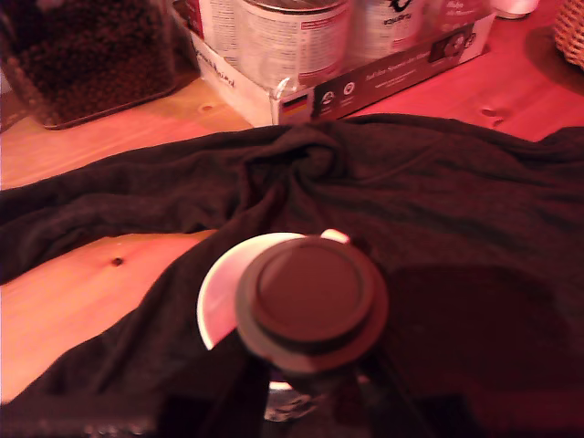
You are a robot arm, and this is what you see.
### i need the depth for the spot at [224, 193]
32.3 cm

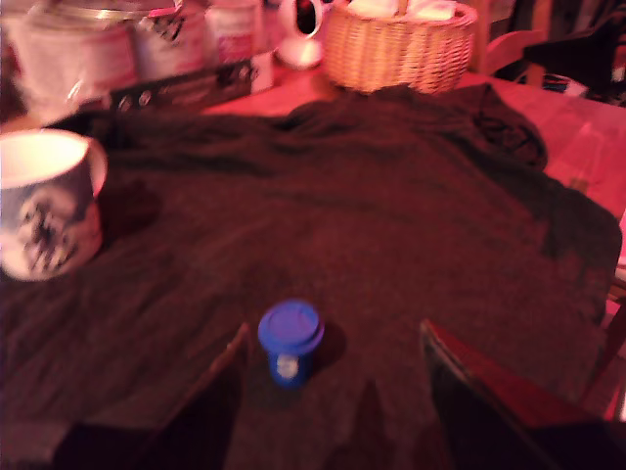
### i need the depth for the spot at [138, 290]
31.5 cm

